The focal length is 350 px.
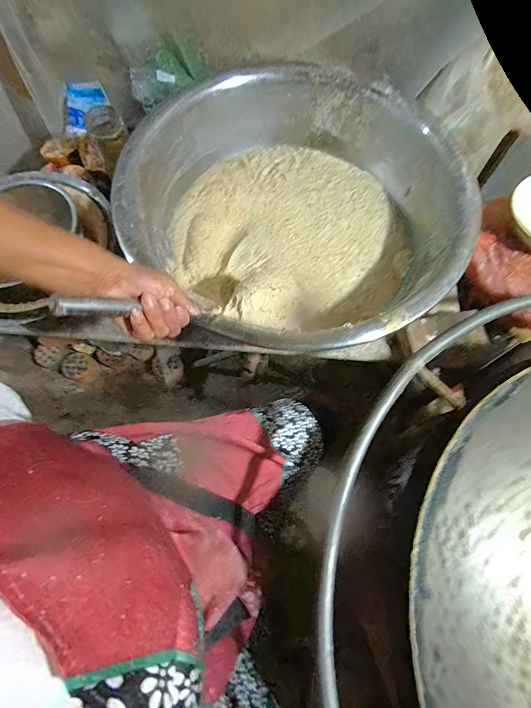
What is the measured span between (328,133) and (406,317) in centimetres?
51.2

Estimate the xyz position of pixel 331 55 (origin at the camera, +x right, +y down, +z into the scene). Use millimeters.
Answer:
(129, -588, 683)

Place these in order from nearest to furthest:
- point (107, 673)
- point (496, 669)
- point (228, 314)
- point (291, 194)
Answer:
point (107, 673) < point (496, 669) < point (228, 314) < point (291, 194)

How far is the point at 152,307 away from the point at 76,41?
858 mm

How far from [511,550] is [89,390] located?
1.329 m

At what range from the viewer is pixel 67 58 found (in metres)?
0.823

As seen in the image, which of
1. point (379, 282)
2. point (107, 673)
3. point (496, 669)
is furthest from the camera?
point (379, 282)

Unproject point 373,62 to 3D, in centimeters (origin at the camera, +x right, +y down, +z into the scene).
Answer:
(21.2, -57.4, 68.0)

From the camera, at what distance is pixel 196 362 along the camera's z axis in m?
1.261

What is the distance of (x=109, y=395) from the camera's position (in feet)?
4.390

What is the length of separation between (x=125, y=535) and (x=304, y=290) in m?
0.543

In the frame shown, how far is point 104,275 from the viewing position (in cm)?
34.9

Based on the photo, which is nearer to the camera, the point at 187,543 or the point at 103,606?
the point at 103,606

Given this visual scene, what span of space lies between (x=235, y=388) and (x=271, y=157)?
2.704 ft

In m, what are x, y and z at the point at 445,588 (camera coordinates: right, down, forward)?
(0.184, 0.240, 0.354)

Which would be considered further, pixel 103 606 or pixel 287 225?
pixel 287 225

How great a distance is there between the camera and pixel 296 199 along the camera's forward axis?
0.738 metres

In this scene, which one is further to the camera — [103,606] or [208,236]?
[208,236]

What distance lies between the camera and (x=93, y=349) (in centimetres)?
125.3

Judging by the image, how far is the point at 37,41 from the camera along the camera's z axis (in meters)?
0.773

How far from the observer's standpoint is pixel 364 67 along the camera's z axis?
689 millimetres

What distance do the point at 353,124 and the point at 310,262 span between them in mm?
320

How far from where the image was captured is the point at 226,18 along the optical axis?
69.3 centimetres
